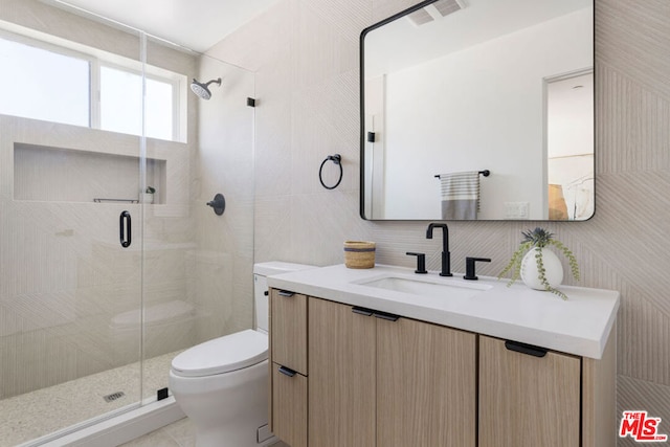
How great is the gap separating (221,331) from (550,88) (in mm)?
2280

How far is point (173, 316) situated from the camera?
7.54 feet

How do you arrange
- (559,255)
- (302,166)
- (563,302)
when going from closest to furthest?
(563,302) → (559,255) → (302,166)

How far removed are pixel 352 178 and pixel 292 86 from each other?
30.7 inches

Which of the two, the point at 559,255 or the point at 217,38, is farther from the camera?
the point at 217,38

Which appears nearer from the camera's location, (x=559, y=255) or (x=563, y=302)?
(x=563, y=302)

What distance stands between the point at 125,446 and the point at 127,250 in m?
1.14

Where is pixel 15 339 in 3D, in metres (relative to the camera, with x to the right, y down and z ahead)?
(-1.88, 0.68, 1.98)

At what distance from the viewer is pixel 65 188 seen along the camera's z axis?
2.14 m

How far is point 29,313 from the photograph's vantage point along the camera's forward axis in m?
2.03

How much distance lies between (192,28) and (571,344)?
9.53 feet

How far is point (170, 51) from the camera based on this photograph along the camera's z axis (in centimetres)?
221

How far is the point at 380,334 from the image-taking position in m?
0.98

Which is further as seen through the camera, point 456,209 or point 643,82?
point 456,209

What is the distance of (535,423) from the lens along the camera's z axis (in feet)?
2.34

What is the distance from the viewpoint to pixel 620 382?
1.04 metres

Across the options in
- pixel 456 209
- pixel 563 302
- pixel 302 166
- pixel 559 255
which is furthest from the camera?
pixel 302 166

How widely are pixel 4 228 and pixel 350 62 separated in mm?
2167

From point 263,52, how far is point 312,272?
165 centimetres

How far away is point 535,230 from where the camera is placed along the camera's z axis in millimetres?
1076

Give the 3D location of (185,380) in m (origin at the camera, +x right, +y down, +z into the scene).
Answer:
(-0.63, 0.66, 1.42)

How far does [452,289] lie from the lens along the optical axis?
4.11ft

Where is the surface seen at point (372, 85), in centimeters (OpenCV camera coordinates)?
(18, -68, 166)
